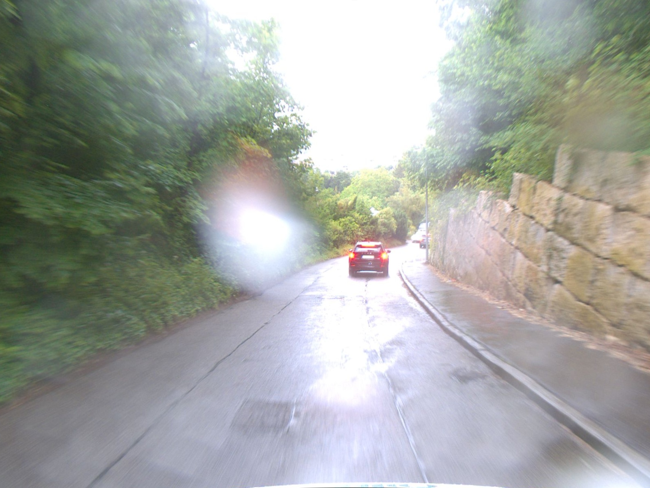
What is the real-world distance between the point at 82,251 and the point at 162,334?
3067mm

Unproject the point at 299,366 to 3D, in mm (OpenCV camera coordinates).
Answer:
(-322, 1461, 8250)

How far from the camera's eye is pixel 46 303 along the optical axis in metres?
7.91

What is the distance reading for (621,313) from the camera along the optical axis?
8364 mm

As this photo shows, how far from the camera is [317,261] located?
4275cm

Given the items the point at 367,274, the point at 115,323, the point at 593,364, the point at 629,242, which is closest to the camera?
the point at 593,364

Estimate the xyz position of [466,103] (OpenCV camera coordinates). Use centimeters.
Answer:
(530, -501, 2430)

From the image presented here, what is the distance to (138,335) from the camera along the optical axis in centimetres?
946

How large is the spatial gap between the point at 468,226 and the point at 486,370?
13597 millimetres

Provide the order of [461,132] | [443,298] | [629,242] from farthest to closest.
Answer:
[461,132], [443,298], [629,242]

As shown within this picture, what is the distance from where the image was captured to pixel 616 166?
29.2 ft

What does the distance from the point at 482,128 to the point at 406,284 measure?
23.3 feet

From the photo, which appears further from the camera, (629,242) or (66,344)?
(629,242)

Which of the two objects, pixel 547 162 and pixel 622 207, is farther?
pixel 547 162

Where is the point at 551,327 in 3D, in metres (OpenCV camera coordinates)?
(3.58, 1.26, 10.24)

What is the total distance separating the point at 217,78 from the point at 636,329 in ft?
35.5

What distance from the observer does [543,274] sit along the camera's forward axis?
456 inches

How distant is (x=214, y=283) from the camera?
566 inches

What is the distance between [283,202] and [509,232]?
12770 mm

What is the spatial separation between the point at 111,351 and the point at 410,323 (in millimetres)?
6038

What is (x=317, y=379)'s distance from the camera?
7.41m

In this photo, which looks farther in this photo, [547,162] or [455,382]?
[547,162]

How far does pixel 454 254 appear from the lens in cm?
2435
